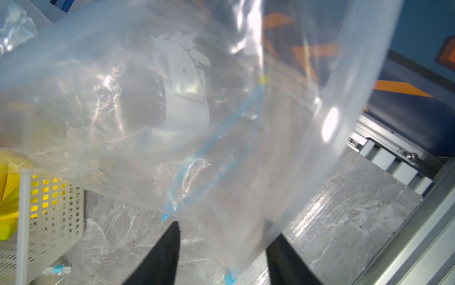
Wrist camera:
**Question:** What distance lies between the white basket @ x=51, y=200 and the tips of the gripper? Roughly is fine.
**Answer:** 0.31 metres

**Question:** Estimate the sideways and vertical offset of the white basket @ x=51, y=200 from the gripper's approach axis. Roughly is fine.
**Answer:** 0.27 metres left and 0.10 metres down

